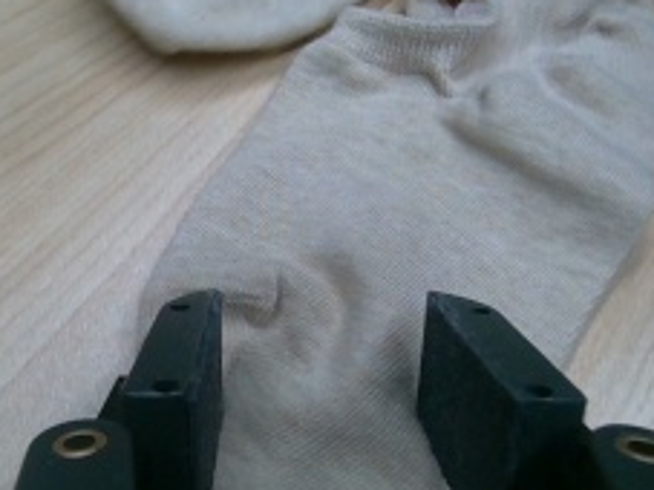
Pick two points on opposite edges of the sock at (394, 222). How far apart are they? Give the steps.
Actual size ~ 8.2 cm
Endpoints: (254, 123), (571, 348)
Size in pixels = sqrt((571 - 254)**2 + (348 - 123)**2) = 389 px
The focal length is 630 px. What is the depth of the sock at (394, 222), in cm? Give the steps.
Distance = focal length * actual size / size in pixels = 630 * 8.2 / 389 = 13.3 cm
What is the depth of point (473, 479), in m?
0.079
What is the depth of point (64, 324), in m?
0.119
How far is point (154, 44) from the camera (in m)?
0.153
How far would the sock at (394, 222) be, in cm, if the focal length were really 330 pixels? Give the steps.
Distance = focal length * actual size / size in pixels = 330 * 8.2 / 389 = 7.0 cm
